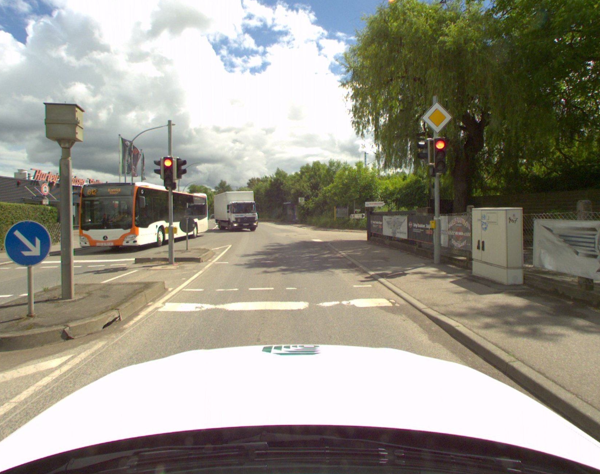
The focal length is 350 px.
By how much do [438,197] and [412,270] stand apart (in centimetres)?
1487

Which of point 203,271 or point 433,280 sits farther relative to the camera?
point 203,271

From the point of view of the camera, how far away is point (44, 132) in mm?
4803

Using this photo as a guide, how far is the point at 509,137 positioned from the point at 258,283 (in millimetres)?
14375

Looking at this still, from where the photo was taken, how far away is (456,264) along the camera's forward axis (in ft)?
28.8

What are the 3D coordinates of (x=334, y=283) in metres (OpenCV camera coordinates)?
(0.70, 0.94, 7.48)

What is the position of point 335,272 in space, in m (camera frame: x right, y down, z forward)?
(0.85, 0.84, 8.75)

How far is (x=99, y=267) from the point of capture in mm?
10109

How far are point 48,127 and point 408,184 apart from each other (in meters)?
35.5

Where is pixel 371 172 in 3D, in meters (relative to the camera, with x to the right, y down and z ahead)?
(7.45, -6.79, 37.02)

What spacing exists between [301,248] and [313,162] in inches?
1532

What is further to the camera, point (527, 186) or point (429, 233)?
point (527, 186)

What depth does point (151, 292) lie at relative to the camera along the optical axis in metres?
6.23

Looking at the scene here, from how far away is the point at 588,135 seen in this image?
1774 cm

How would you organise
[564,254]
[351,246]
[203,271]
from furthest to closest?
[351,246], [203,271], [564,254]

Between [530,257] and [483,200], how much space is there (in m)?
15.7

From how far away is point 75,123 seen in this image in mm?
5113

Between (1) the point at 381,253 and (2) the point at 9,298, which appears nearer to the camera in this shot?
(2) the point at 9,298

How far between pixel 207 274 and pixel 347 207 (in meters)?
28.8

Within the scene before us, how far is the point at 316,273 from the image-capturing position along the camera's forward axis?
8765 millimetres

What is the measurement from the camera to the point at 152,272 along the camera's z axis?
894 cm

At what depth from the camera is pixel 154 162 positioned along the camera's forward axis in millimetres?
10021

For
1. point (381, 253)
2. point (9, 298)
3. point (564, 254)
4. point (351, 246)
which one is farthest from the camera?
point (351, 246)
